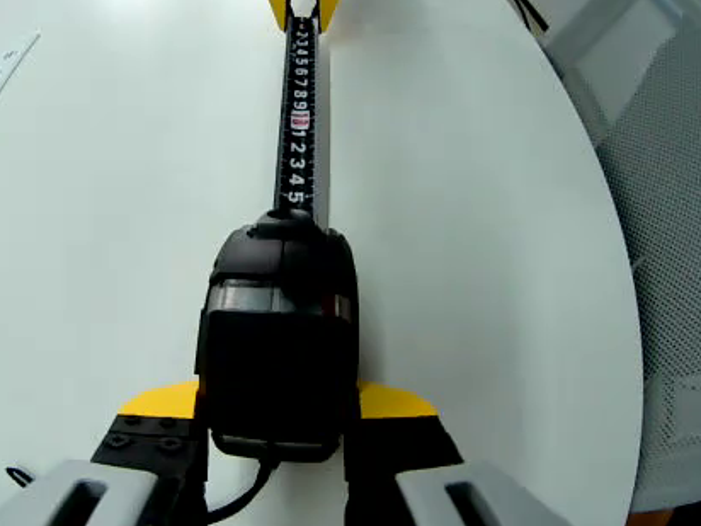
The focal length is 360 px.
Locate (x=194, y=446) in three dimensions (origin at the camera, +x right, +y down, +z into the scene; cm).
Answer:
(-3.6, 4.7, 7.5)

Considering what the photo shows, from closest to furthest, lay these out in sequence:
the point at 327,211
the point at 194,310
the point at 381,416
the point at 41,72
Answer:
the point at 381,416, the point at 194,310, the point at 327,211, the point at 41,72

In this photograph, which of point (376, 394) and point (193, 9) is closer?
point (376, 394)

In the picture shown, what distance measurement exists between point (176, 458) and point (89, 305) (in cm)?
13.8

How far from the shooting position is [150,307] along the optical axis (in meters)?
0.16

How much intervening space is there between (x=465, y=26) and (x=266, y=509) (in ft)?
1.31

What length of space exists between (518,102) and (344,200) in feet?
0.57

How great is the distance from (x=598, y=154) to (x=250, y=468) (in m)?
0.36

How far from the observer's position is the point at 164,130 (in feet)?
0.67

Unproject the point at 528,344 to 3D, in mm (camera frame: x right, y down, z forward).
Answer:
(101, 47, 182)

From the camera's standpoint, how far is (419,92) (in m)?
0.24

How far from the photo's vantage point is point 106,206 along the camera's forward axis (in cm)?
18.0

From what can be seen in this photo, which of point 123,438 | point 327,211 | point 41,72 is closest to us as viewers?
point 123,438

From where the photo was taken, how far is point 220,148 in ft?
0.66

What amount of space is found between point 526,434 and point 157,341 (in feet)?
0.66

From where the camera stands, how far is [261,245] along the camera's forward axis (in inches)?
3.82

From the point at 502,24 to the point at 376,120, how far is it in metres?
0.23

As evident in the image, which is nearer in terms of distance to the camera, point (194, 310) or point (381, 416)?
point (381, 416)

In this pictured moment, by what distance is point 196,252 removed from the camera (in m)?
0.18

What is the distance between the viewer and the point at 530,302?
0.623 ft

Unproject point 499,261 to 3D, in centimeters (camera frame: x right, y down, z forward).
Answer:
(8.7, 0.1, 19.7)

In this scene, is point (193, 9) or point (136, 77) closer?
point (136, 77)

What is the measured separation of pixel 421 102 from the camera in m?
0.23
